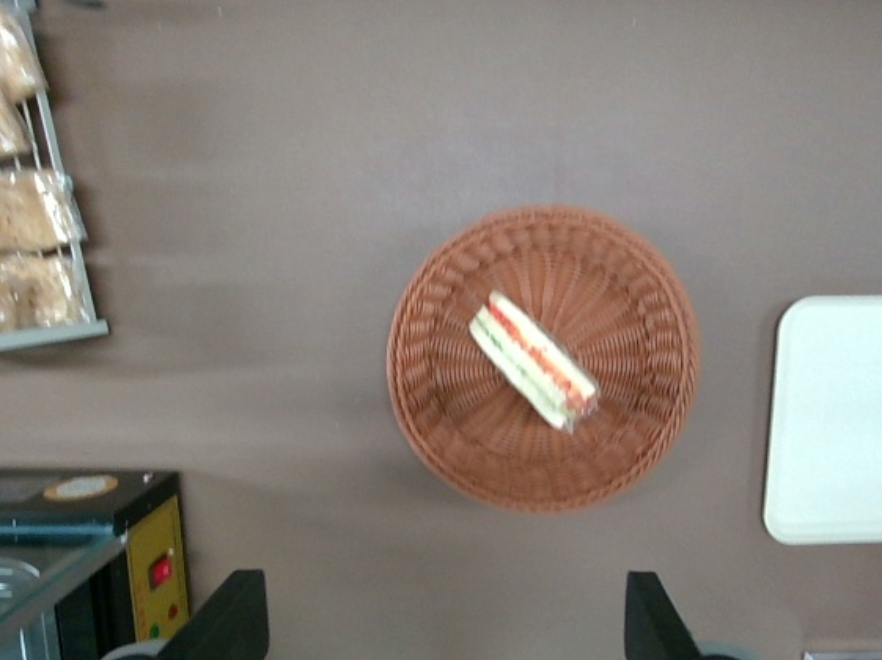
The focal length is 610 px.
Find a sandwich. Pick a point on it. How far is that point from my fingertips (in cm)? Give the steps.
Where the fingertips would meet: pixel (451, 580), depth ≈ 16.3 cm
Sandwich: pixel (535, 360), depth ≈ 53.2 cm
Ahead = object depth − fingertip depth = 53.2 − 16.3 = 36.9 cm
Right of the fingertips ≈ 4.6 cm
Down from the fingertips ≈ -7.4 cm
Straight-line distance = √(ahead² + right² + down²) = √(36.9² + 4.6² + (-7.4)²) = 37.9 cm
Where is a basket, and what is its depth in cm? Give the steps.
Position in the image: (445, 450)
Edge pixels: (387, 359), (698, 359)
Span in the image = 698 − 387 = 311 px
Real span ≈ 29.2 cm
Depth = focal length × real span / span in the image = 610 × 29.2 / 311 = 57.3 cm
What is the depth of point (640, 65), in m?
0.577
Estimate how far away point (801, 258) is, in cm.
61.4
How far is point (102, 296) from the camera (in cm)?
61.1
